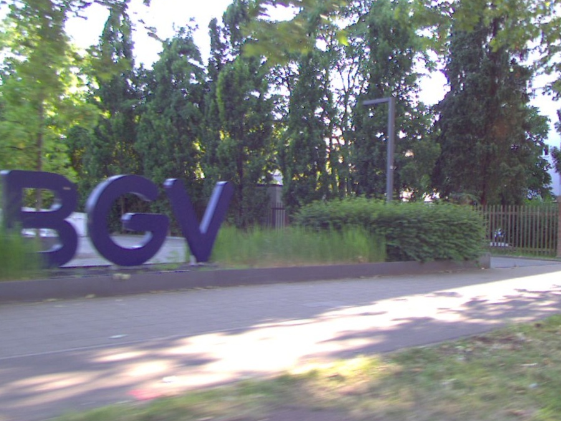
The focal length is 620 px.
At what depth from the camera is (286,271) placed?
1190 cm

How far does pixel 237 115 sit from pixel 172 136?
3.55 m

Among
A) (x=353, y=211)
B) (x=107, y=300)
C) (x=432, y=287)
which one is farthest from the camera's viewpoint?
(x=353, y=211)

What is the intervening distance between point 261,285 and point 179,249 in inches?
107

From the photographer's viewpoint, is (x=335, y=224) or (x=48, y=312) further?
(x=335, y=224)

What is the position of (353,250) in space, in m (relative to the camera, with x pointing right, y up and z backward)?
(1.59, -0.84, -13.47)

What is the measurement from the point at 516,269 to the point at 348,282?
19.5 ft

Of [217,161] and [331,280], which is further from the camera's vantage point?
[217,161]

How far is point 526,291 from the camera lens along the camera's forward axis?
11.3 metres

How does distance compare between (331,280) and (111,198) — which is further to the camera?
(331,280)

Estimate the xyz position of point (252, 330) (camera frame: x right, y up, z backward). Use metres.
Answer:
(-0.32, -1.31, -6.92)

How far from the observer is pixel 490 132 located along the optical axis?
85.4 feet

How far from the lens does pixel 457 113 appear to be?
26804 mm

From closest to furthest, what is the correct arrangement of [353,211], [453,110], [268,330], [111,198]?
[268,330], [111,198], [353,211], [453,110]

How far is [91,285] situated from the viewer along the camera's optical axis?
9288 mm

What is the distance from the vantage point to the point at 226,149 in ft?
90.2

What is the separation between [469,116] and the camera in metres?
26.5

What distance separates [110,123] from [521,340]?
30.2 meters

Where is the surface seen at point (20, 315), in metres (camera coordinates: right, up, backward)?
(-3.18, -1.23, -7.47)

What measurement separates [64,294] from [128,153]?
95.5 ft

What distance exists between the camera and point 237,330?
22.6 ft

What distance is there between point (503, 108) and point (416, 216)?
13505mm

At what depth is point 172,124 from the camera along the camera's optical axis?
2918 cm
